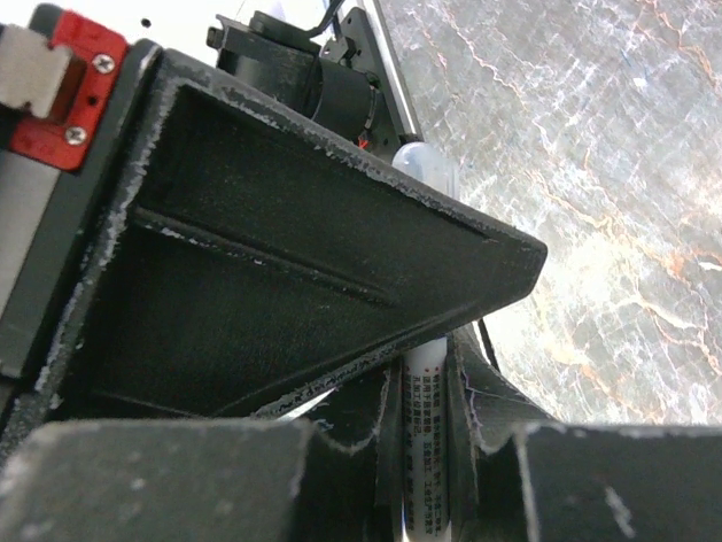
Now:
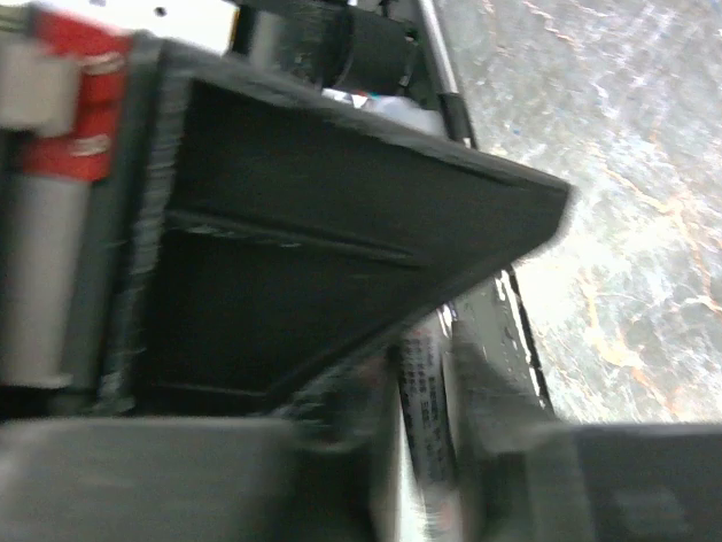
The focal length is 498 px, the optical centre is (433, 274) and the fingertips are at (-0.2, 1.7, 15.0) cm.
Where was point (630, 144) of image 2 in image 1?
[567, 172]
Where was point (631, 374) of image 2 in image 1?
[580, 371]
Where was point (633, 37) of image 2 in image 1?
[564, 85]
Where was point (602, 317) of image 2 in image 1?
[552, 322]
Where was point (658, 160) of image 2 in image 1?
[591, 184]
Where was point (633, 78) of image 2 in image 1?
[566, 118]
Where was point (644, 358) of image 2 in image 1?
[590, 355]
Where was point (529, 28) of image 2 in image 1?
[478, 78]
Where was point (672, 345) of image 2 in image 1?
[612, 340]
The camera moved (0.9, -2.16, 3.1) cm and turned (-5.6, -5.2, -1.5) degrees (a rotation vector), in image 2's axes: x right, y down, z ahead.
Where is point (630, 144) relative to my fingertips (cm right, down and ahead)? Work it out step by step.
In image 1: (567, 172)
Lens distortion: small
Corrected for the turn = (567, 172) rotated by (5.6, 5.2, 1.5) degrees = (624, 121)
Shift in y = 121 - 144 = -23 px
Pixels from centre = 121 - 274 = -153 px
Depth = (focal length × move down - pixels from centre × move ahead) / shift = (498 × (-2.16) - (-153) × 3.1) / (-23) = (-1075.68 - (-474.3)) / (-23) = -601.38 / (-23) = 26.1 cm
Right of the camera ≈ 10.4 cm
Down from the camera ≈ -6.9 cm
From the fingertips = (right, down, depth) - fingertips = (10.4, -6.9, 26.1) - (-0.2, 1.7, 15.0) = (10.6, -8.6, 11.1) cm
Would closing now pinch that exact spot? no
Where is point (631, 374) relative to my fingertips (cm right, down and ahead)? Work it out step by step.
In image 1: (580, 371)
Lens distortion: small
Corrected for the turn = (580, 371) rotated by (5.6, 5.2, 1.5) degrees = (626, 328)
Shift in y = 328 - 374 = -46 px
Pixels from centre = 328 - 274 = 54 px
Depth = (focal length × move down - pixels from centre × move ahead) / shift = (498 × (-2.16) - 54 × 3.1) / (-46) = (-1075.68 - 167.4) / (-46) = -1243.08 / (-46) = 27.0 cm
Right of the camera = (x - centre x) × depth / focal length = (631 - 433) × 27.0 / 498 = 10.7 cm
Down from the camera = (y - centre y) × depth / focal length = (374 - 274) × 27.0 / 498 = 5.4 cm
From the fingertips = (right, down, depth) - fingertips = (10.7, 5.4, 27.0) - (-0.2, 1.7, 15.0) = (10.9, 3.7, 12.0) cm
Would closing now pinch that exact spot? no
